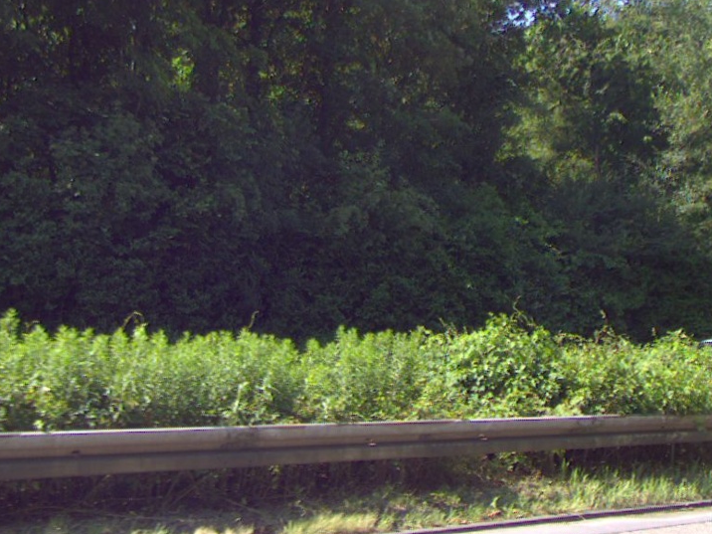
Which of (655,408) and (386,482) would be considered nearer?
(386,482)

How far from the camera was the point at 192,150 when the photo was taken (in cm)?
2713

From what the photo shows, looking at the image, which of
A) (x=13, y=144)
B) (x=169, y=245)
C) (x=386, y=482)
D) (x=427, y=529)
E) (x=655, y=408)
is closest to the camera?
(x=427, y=529)

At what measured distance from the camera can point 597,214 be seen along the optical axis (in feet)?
133

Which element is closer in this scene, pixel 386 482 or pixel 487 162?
pixel 386 482

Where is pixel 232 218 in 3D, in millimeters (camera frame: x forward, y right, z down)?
(27340, -3483, -1309)

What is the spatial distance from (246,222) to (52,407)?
2133 cm

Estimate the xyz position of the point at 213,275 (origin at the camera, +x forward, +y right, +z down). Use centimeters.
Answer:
(2717, -402, 21)

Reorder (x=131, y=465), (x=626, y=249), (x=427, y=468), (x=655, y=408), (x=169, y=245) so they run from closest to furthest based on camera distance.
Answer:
(x=131, y=465)
(x=427, y=468)
(x=655, y=408)
(x=169, y=245)
(x=626, y=249)

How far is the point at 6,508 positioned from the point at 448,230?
1084 inches

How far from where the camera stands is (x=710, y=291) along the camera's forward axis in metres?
41.6

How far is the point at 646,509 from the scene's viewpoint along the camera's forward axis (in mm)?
9150

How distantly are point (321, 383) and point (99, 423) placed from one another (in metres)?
2.63

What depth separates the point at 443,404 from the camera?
928 cm

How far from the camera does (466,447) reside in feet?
31.8

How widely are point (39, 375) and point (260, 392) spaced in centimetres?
186

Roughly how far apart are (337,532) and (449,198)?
95.6ft

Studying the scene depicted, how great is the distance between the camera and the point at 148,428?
269 inches

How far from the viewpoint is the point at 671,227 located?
39.7 meters

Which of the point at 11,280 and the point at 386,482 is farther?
the point at 11,280

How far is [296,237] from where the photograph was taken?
29764 mm

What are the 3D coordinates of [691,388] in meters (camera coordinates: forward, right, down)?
(11.06, 3.45, 1.25)

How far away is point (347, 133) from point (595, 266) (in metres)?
10.6
